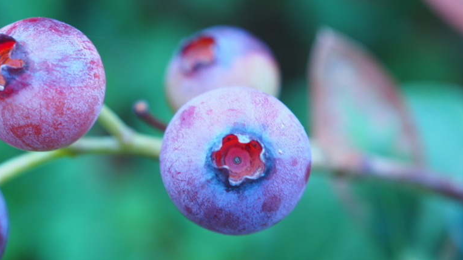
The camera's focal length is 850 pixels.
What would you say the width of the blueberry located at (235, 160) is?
13 millimetres.
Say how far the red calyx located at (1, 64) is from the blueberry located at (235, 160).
22 millimetres.
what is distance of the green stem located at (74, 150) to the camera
86 millimetres.
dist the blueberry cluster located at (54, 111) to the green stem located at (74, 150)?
13 millimetres.
